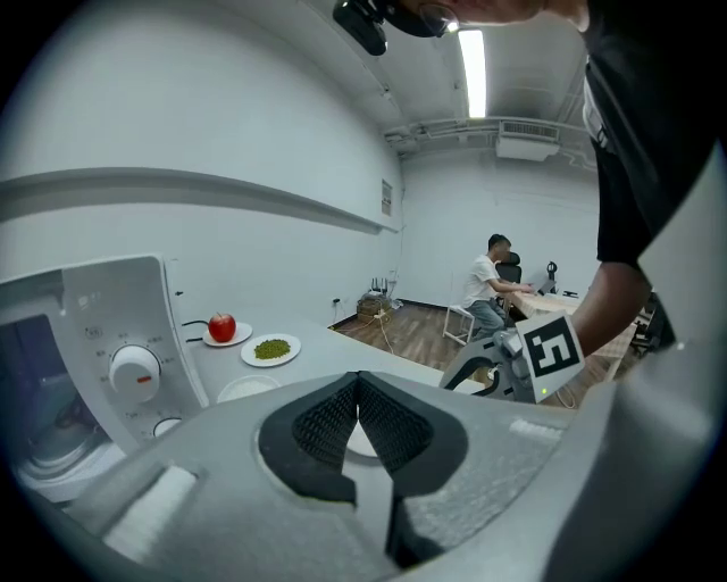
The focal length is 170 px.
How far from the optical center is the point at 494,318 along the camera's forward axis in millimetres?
1405

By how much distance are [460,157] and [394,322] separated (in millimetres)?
3223

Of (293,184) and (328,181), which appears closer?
(293,184)

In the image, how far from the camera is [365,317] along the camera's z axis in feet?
8.190

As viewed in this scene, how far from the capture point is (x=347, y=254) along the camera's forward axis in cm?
216.7

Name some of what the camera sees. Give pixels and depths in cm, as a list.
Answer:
- person (492, 285): 147.0 cm

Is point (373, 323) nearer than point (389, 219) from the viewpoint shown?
Yes

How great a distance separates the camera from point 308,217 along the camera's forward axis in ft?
5.134

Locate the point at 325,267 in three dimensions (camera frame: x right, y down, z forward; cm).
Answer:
(-38.6, -23.7, 187.7)

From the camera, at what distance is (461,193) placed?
2.592 meters

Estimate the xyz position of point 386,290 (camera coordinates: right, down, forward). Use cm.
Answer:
(45.1, 2.5, 289.1)

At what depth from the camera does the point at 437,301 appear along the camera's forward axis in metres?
3.152

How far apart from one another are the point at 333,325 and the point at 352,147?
2223mm

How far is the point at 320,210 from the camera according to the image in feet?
5.512

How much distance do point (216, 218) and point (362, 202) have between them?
165.9 centimetres

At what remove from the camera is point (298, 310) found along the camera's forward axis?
5.359ft

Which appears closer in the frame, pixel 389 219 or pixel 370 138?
pixel 370 138

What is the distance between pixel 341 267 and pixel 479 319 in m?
1.670
